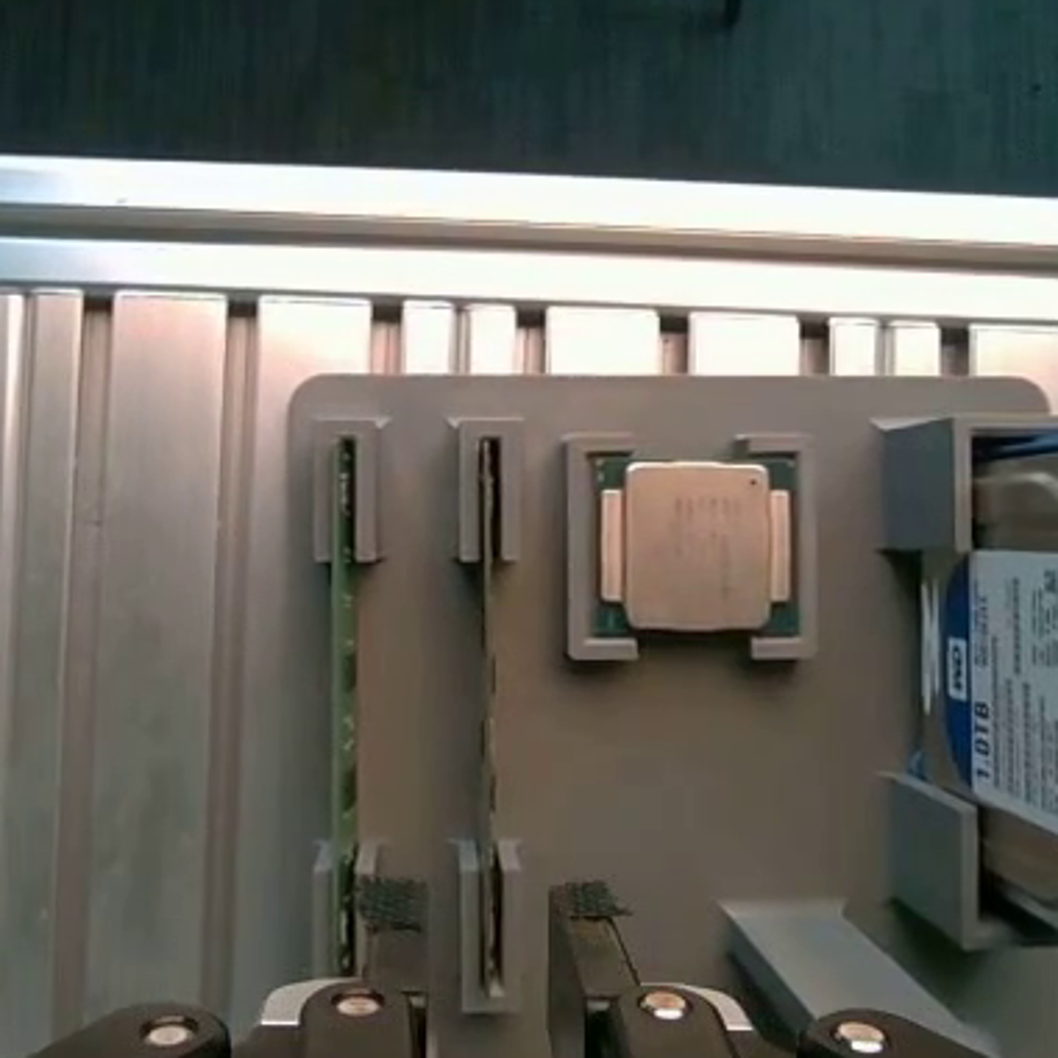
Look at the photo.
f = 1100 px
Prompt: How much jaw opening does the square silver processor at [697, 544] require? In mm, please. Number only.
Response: 38

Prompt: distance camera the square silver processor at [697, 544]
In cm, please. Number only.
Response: 28.1

